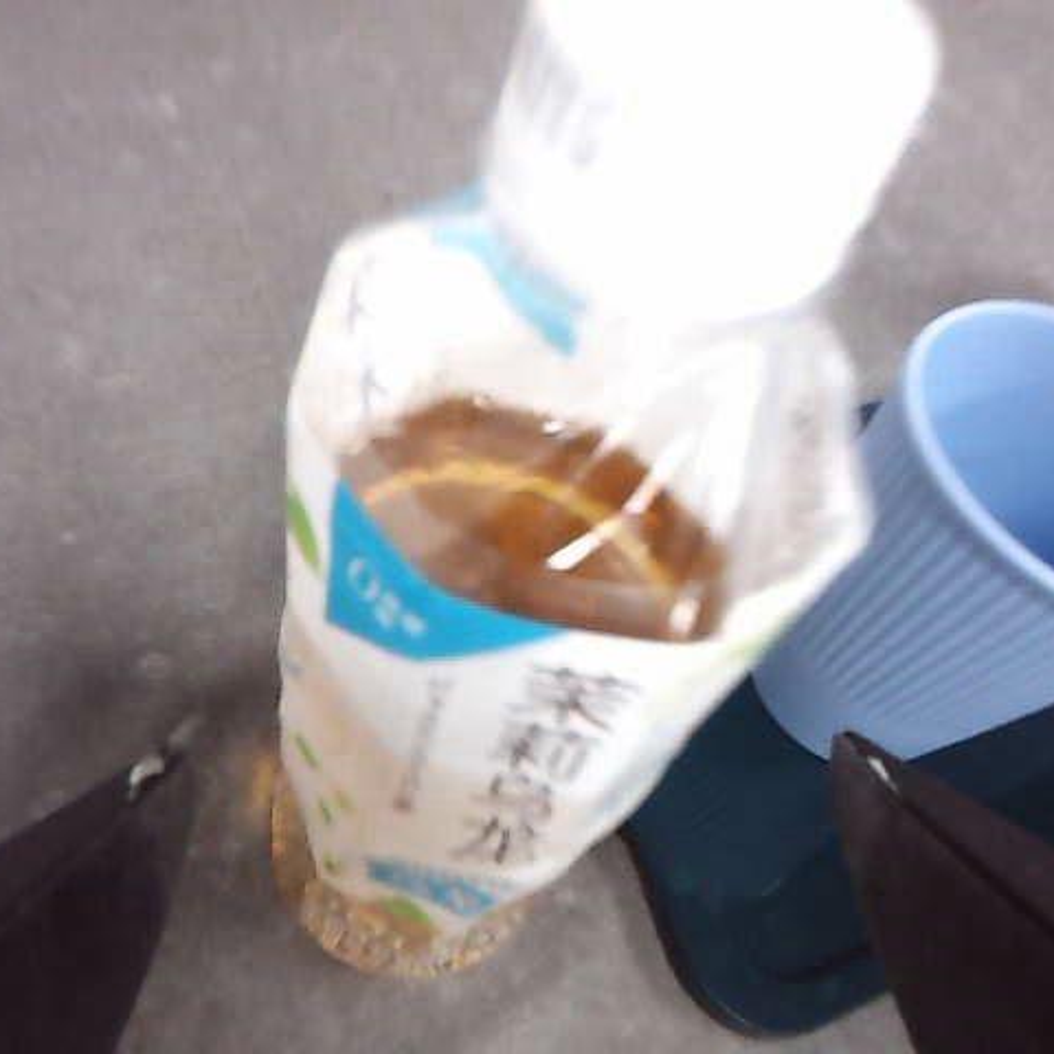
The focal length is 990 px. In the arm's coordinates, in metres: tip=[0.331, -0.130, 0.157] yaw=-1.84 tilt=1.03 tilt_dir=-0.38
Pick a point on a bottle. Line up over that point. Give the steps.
Bottle: at (541, 596)
Going straight down, the gripper lands at: (523, 768)
Gap right in the picture ≈ -0.006 m
Gap up in the picture ≈ -0.003 m
Picture right, in the arm's axes = (cos(yaw), sin(yaw)) = (cos(-1.84), sin(-1.84)) = (-0.266, -0.964)
Picture up, in the arm's axes = (-sin(yaw), cos(yaw)) = (0.964, -0.266)
Move = gap right * picture right + gap up * picture up = -0.006 * (-0.266, -0.964) + (-0.003) * (0.964, -0.266) = (-0.001, 0.007) m
New position = tip + move = (0.331, -0.130) + (-0.001, 0.007) = (0.330, -0.123) m
Distance to move = sqrt((-0.001)^2 + 0.007^2) = 0.007 m
Already lined up (within 0.02 m)? 0.007 < 0.02, so yes
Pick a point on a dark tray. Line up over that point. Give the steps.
Dark tray: at (782, 877)
Going straight down, the gripper lands at: (523, 768)
Gap right in the picture ≈ 0.090 m
Gap up in the picture ≈ 0.034 m, ignoring height (the point only appears below the landing spot because of the viewpoint)
Picture right, in the arm's axes = (cos(yaw), sin(yaw)) = (cos(-1.84), sin(-1.84)) = (-0.266, -0.964)
Picture up, in the arm's axes = (-sin(yaw), cos(yaw)) = (0.964, -0.266)
Move = gap right * picture right + gap up * picture up = 0.090 * (-0.266, -0.964) + 0.034 * (0.964, -0.266) = (0.009, -0.096) m
New position = tip + move = (0.331, -0.130) + (0.009, -0.096) = (0.340, -0.226) m
Distance to move = sqrt(0.009^2 + (-0.096)^2) = 0.096 m
Already lined up (within 0.02 m)? 0.096 >= 0.02, so no
